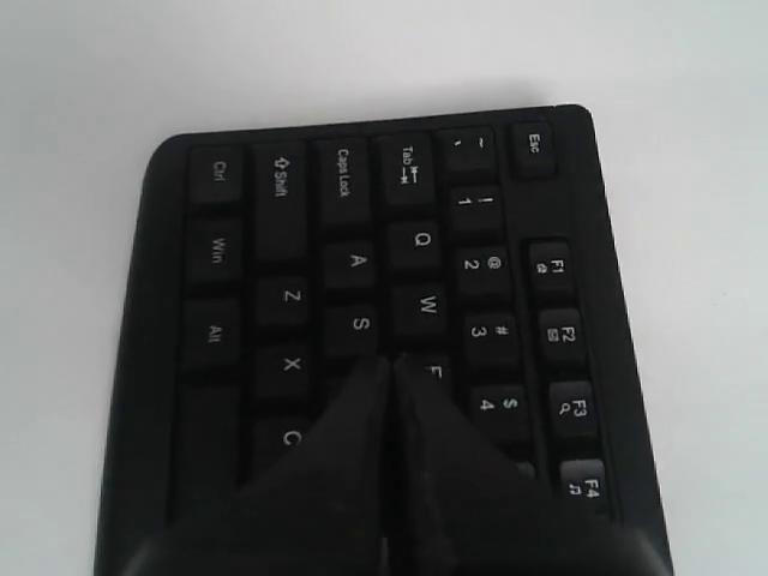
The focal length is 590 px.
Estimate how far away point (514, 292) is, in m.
0.16
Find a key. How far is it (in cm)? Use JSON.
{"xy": [281, 171], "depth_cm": 17.6}
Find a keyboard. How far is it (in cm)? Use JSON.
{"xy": [449, 239], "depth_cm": 16.9}
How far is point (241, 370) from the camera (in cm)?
16.0
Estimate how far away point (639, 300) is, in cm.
18.4
